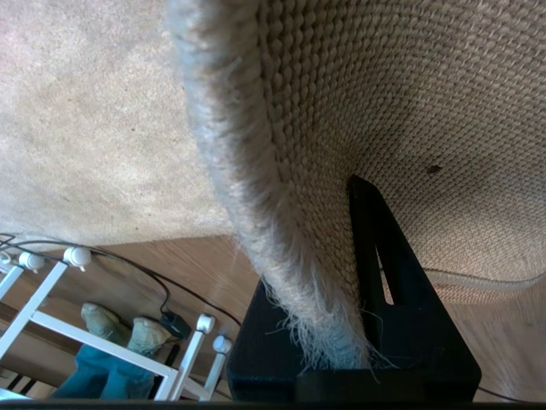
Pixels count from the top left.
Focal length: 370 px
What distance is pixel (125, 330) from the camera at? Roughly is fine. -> 49 inches
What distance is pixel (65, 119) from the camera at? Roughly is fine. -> 18 inches
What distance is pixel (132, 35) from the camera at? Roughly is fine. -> 13 inches
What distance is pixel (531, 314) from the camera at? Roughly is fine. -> 18 inches
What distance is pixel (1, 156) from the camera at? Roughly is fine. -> 23 inches
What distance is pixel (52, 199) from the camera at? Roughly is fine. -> 26 inches
